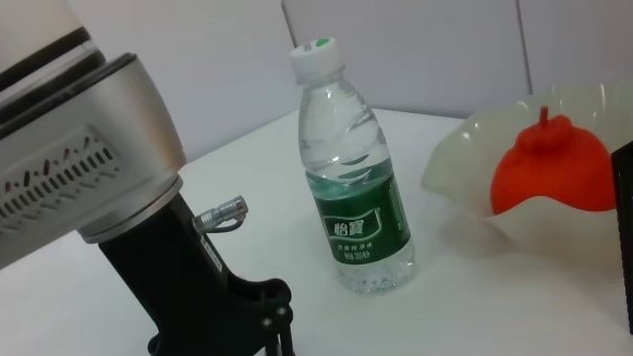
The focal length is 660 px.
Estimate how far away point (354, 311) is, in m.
0.470
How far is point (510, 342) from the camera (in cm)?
39.2
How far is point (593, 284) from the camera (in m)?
0.412
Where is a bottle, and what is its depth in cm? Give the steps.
Location: (355, 185)
Edge pixels: (312, 42), (384, 291)
Size in the image = √((384 - 312)² + (291 - 42)²) = 259 px
Actual size ≈ 17.8 cm
Distance from the camera = focal length · actual size / size in the image = 660 · 17.8 / 259 = 45.4 cm
